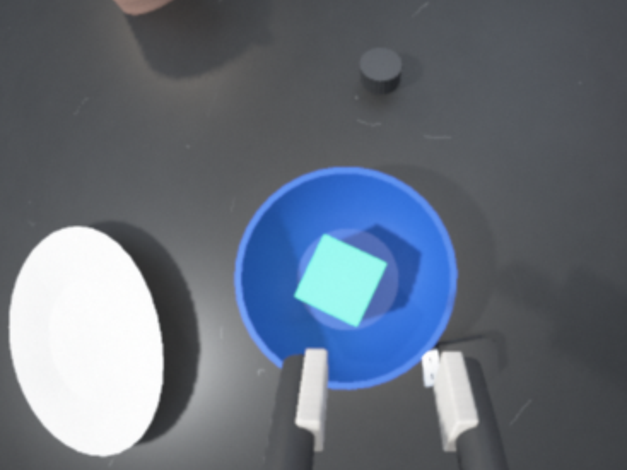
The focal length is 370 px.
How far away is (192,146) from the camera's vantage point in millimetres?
221

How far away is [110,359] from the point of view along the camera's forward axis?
0.204m

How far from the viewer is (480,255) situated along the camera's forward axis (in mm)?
184

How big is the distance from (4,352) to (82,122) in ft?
0.652

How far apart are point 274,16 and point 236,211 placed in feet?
0.464

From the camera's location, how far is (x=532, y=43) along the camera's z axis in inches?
7.84

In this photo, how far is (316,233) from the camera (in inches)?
7.63

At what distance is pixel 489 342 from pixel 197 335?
16.0 cm

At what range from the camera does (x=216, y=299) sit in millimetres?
202

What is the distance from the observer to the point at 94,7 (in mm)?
269

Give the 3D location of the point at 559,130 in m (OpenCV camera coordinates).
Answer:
(0.149, -0.068, 0.187)

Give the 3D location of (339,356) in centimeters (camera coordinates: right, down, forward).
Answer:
(1.2, 5.9, 17.3)

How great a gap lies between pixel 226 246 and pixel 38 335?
164mm

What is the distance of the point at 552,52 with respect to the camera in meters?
0.196
